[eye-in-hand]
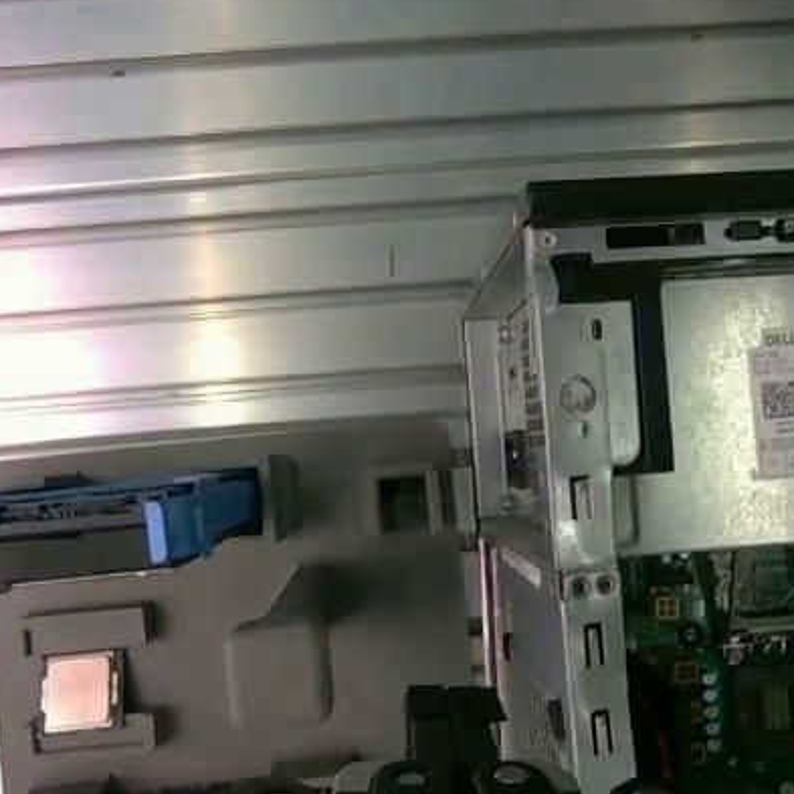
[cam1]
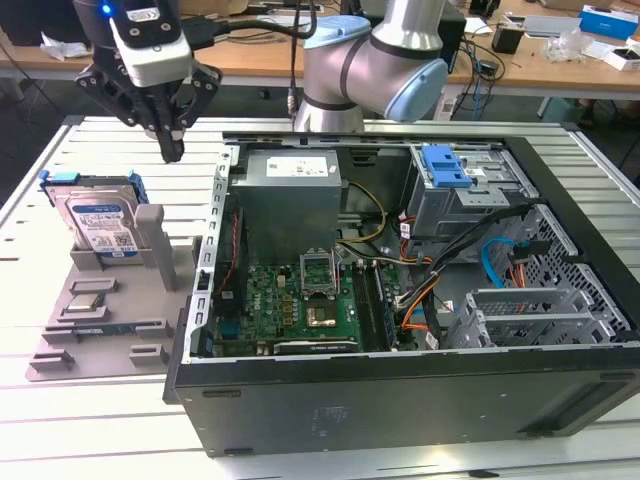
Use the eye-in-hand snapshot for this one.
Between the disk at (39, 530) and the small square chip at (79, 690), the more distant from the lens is the small square chip.
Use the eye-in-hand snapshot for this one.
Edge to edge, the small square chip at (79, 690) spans 35 mm.
